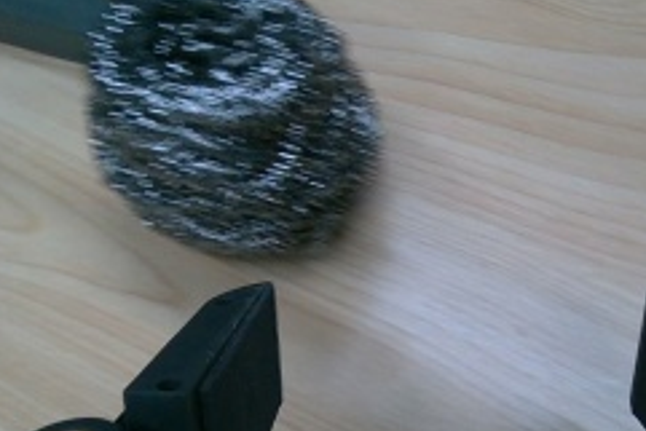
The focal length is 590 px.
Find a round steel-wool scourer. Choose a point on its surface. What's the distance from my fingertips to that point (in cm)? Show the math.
Where the fingertips would meet: pixel (455, 338), depth ≈ 11.2 cm
Round steel-wool scourer: pixel (234, 119), depth ≈ 10.9 cm
Forward = object depth - fingertip depth = 10.9 - 11.2 = -0.3 cm
Right of the fingertips ≈ -4.1 cm
Down from the fingertips ≈ -4.1 cm
Straight-line distance = √(forward² + right² + down²) = √((-0.3)² + (-4.1)² + (-4.1)²) = 5.8 cm
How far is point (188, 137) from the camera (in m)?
0.11
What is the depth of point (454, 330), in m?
0.13
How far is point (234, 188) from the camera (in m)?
0.12
